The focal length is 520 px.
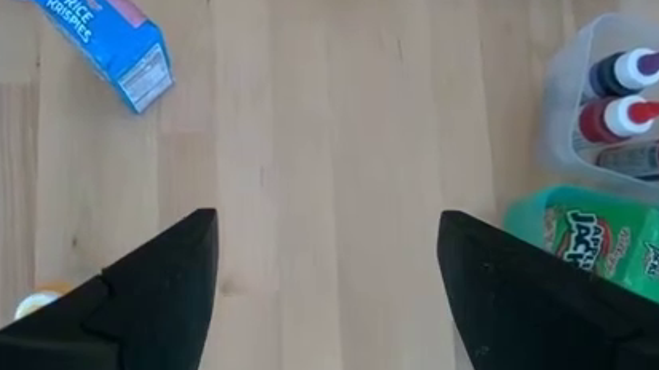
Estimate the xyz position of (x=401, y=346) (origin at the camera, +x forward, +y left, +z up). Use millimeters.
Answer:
(434, -56, -129)

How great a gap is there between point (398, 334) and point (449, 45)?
0.822 feet

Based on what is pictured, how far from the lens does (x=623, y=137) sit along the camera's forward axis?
1.292ft

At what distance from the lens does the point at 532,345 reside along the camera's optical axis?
0.08 m

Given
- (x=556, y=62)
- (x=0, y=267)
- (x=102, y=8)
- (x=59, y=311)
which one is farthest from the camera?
(x=556, y=62)

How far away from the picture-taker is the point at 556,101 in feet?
1.45

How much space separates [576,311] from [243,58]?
391mm

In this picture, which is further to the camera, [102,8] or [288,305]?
[288,305]

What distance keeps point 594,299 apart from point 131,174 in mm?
382

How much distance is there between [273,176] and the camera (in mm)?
423

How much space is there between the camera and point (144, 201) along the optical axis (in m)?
0.40

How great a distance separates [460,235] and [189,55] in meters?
0.37

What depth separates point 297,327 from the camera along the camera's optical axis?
1.374 feet

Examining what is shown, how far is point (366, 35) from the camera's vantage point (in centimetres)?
44.8

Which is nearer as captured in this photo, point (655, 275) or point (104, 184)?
point (655, 275)

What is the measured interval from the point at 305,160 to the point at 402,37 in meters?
0.14

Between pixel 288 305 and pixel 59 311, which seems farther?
pixel 288 305

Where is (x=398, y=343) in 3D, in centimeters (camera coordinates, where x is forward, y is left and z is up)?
(43.3, -5.4, -12.7)

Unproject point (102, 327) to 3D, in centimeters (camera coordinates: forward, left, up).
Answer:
(6.0, 2.7, -1.7)

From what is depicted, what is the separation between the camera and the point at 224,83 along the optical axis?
421mm

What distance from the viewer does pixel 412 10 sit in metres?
0.46

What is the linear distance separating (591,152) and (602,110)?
6.8 centimetres

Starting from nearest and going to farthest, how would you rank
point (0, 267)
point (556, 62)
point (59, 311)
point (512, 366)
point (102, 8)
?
point (59, 311) → point (512, 366) → point (102, 8) → point (0, 267) → point (556, 62)
